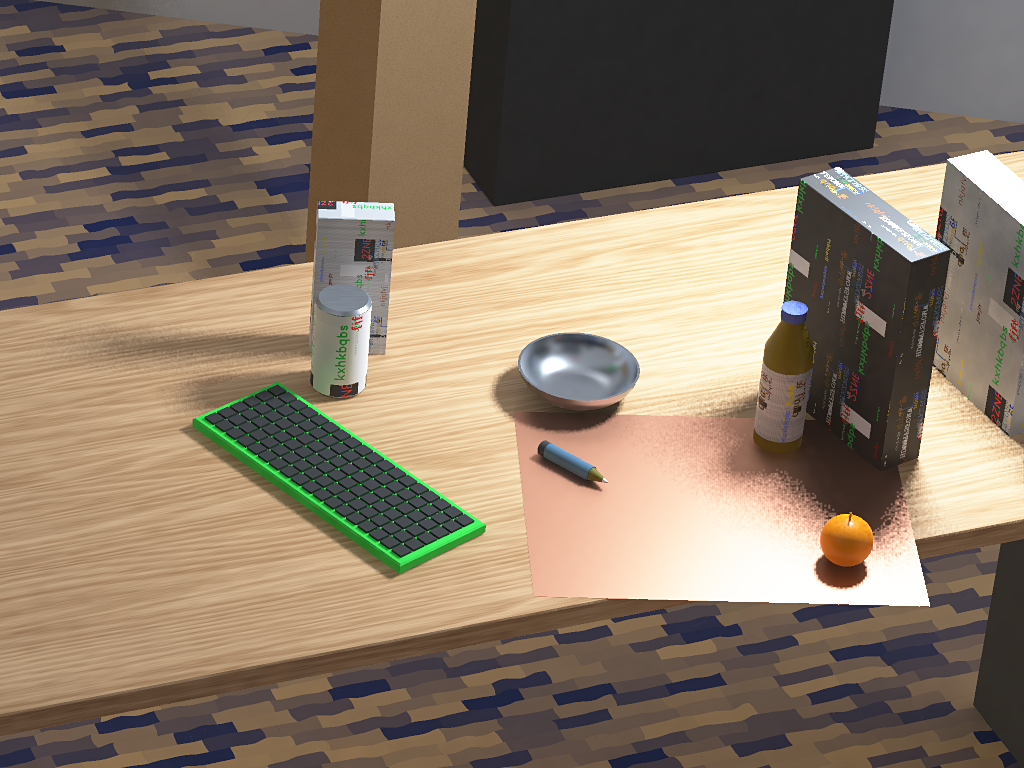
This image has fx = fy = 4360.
For this image, determine the depth of the bottle located at (784, 382).
About 5.02 meters
Tell me if the spot at pixel (159, 504) is nearer to the camera than 10 meters. Write 1 for yes and 0 for no.
1
Camera distance of the bowl located at (578, 370)?
About 5.18 meters
How far is the spot at pixel (245, 326) located from the bottle located at (784, 382)?
About 0.66 meters
Give me the depth of the box located at (356, 257).
About 5.11 meters
In this picture, how far from the camera is the spot at pixel (682, 12)?
About 7.22 meters
When you look at this photo, can you tell me which of the two, the spot at pixel (663, 117) or the spot at pixel (245, 326), is positioned farther away from the camera that took it?
The spot at pixel (663, 117)
